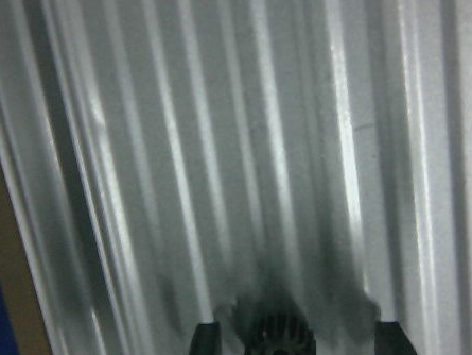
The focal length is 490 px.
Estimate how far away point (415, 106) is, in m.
0.141
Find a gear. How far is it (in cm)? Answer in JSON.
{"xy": [281, 347], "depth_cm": 14.7}
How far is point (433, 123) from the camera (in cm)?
14.2
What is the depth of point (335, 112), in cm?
14.2
